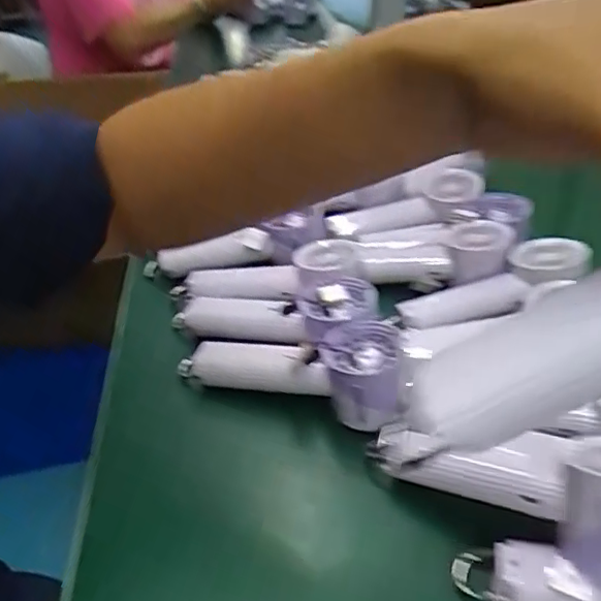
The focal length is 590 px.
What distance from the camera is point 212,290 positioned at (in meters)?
0.570

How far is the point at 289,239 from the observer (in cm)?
60.2

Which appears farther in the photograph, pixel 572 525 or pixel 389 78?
pixel 572 525

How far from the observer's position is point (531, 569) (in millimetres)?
337

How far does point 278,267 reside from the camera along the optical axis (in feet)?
1.879

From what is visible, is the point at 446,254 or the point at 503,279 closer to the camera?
the point at 503,279

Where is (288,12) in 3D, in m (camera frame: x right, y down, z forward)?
(-0.029, -0.710, 1.451)

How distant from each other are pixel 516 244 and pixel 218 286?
0.956ft

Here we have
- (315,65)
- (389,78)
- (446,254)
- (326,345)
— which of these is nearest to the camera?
(389,78)

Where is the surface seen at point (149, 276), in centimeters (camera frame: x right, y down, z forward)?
(-16.1, -2.6, 62.7)

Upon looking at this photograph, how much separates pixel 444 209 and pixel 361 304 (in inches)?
8.06

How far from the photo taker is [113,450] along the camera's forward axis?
45.7 centimetres

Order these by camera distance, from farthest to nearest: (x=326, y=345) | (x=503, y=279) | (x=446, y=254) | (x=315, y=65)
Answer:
1. (x=446, y=254)
2. (x=503, y=279)
3. (x=326, y=345)
4. (x=315, y=65)

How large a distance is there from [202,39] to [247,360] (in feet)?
3.415

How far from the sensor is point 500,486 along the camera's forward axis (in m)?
0.363

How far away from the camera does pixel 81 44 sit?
1316 mm

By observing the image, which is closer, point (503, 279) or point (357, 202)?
point (503, 279)

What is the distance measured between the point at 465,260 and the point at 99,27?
3.274 ft

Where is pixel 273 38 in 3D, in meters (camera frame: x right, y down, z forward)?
(-0.065, -0.621, 1.396)

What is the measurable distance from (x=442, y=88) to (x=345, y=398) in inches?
11.27

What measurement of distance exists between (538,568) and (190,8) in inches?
50.99

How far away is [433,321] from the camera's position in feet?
1.742

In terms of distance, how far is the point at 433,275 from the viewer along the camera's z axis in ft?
1.914
